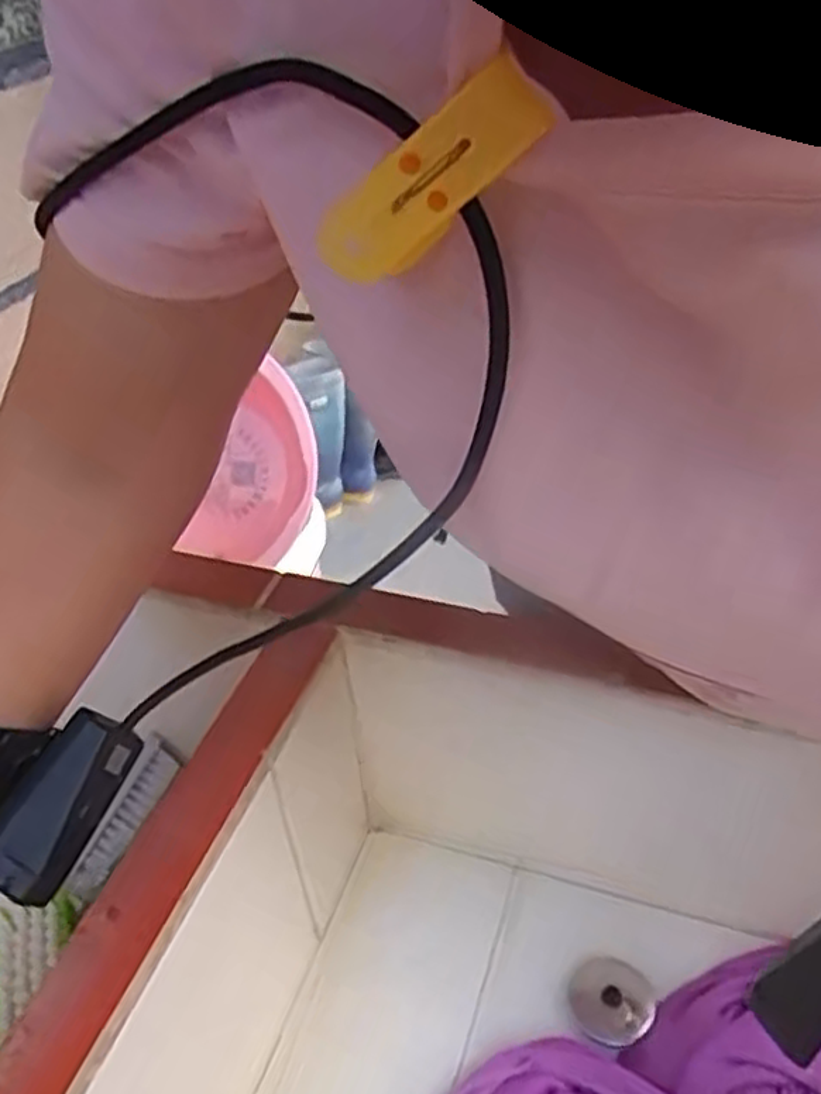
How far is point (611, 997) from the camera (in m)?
0.477
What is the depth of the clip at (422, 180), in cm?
19.2
